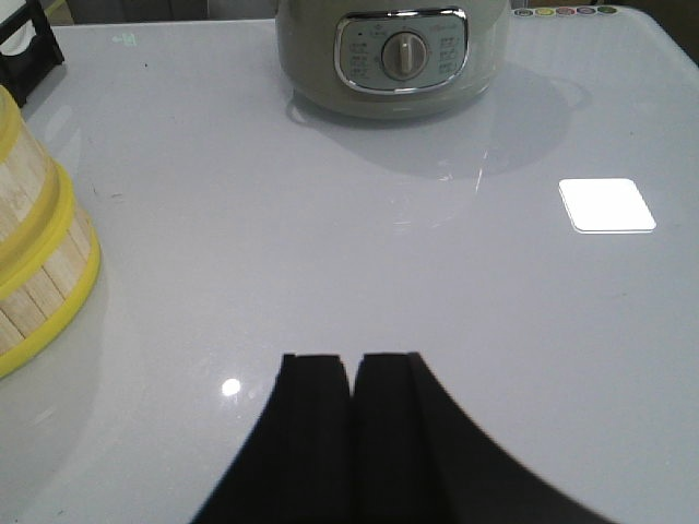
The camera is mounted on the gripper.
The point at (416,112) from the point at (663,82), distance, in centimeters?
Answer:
29.8 cm
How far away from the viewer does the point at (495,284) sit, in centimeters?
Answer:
39.8 cm
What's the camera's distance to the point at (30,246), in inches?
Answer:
13.9 in
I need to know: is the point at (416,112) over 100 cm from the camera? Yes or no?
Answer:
No
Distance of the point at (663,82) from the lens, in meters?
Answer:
0.609 m
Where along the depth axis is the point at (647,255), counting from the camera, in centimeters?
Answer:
41.5 cm
